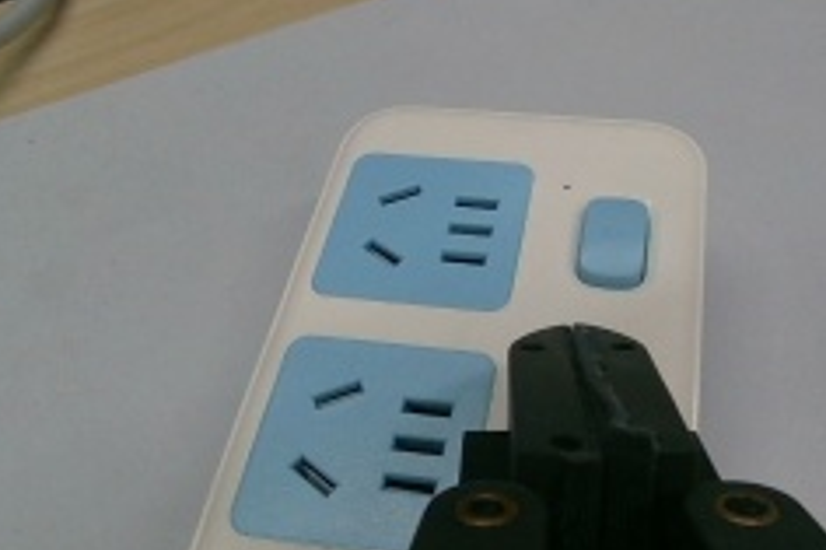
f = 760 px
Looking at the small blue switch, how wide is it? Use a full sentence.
Side to side, the width of the small blue switch is about 0.5 in.
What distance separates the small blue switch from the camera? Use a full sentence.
The small blue switch appears at a camera distance of 5.0 in.
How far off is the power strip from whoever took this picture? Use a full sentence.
Measured from the camera, the power strip is 5.1 in away.
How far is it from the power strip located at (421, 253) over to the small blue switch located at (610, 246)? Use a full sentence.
The segment joining the power strip and the small blue switch has a length of 1.3 in.
